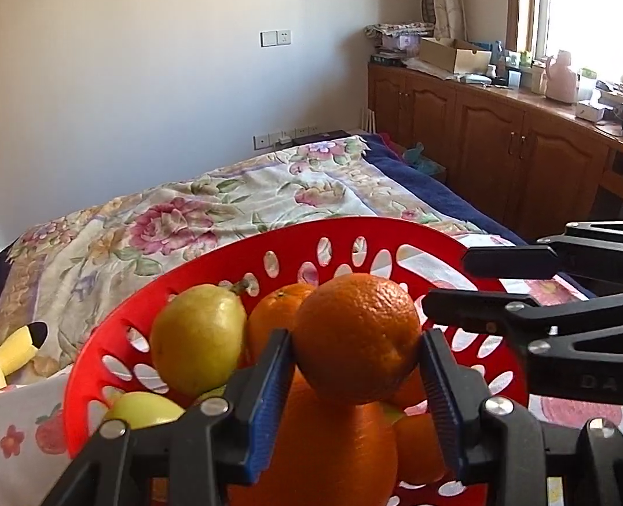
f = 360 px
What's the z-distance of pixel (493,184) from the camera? 1.418 metres.
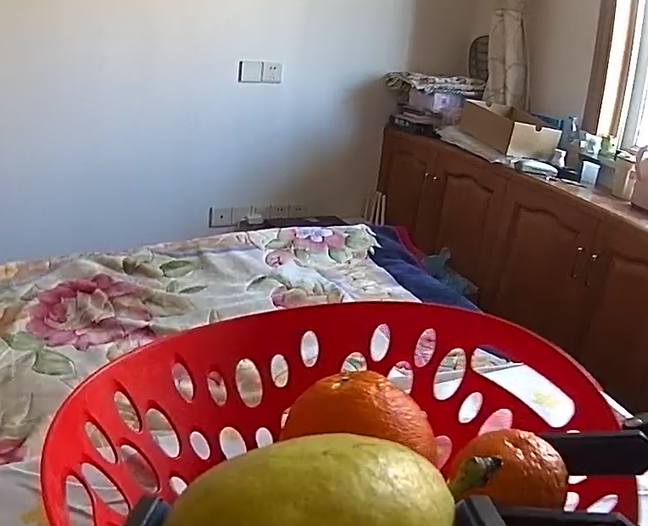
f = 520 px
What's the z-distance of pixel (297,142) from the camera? 2.140 metres.
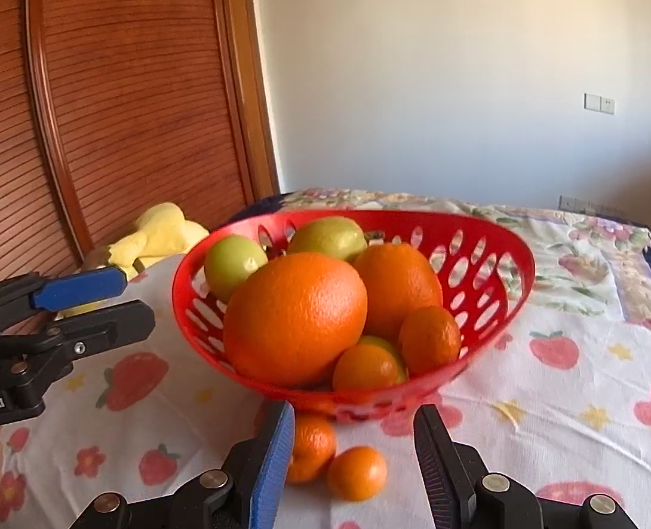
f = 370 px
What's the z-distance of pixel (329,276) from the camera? 0.209 metres.
